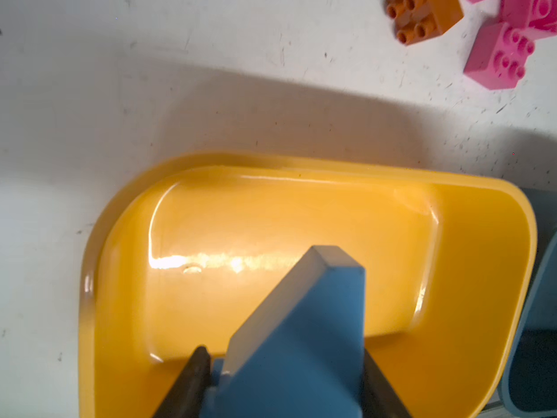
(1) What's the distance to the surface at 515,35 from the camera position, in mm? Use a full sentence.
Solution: The z-distance from the camera to the surface at 515,35 is 197 mm.
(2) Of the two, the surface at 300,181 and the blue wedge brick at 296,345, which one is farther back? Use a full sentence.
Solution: Of the surface at 300,181 and the blue wedge brick at 296,345, the one with the larger depth is the surface at 300,181.
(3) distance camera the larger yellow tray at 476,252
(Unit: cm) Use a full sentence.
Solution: The z-distance from the camera to the larger yellow tray at 476,252 is 21.3 cm.
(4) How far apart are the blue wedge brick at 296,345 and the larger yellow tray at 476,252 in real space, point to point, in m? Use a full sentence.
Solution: distance from the blue wedge brick at 296,345 to the larger yellow tray at 476,252 is roughly 0.190 m
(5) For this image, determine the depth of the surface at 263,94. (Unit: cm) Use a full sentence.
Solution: The z-distance from the camera to the surface at 263,94 is 17.8 cm.
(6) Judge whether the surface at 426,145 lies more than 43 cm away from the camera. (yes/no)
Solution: No.
